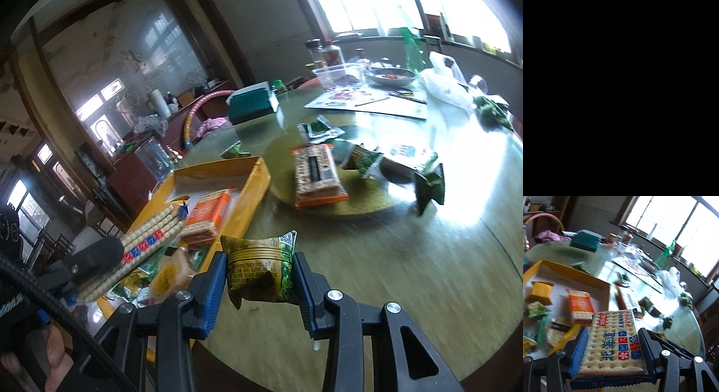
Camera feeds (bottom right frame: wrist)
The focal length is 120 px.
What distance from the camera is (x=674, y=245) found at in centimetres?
86.2

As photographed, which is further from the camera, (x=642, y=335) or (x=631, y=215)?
(x=631, y=215)

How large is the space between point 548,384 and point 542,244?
0.569m

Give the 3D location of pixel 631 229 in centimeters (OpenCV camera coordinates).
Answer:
(16.3, -93.2, 148.4)

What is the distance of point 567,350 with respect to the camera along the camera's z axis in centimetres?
7.5

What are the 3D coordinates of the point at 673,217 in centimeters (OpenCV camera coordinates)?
(78.9, -113.9, 132.9)

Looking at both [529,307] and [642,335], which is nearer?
[642,335]

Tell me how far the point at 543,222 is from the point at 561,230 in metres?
0.340

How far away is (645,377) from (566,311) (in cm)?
22.3

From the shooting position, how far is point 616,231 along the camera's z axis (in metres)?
1.558

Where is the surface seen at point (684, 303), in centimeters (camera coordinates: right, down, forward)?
(40.4, 5.6, 66.1)

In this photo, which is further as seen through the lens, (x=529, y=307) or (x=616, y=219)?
(x=616, y=219)

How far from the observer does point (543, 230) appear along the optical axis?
41.68 inches

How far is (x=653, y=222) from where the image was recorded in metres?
1.471

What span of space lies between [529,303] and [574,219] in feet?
6.080

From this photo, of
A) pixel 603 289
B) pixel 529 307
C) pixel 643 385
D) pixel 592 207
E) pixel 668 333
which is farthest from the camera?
pixel 592 207

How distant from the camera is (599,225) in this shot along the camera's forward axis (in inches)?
60.60

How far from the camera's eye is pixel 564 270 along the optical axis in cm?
29.7

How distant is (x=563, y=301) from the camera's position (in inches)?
10.01

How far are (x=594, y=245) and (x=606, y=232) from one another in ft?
4.164

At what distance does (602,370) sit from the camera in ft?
0.245

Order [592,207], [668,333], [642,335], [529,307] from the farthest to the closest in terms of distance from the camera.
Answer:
1. [592,207]
2. [668,333]
3. [529,307]
4. [642,335]

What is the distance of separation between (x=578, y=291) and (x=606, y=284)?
86 mm
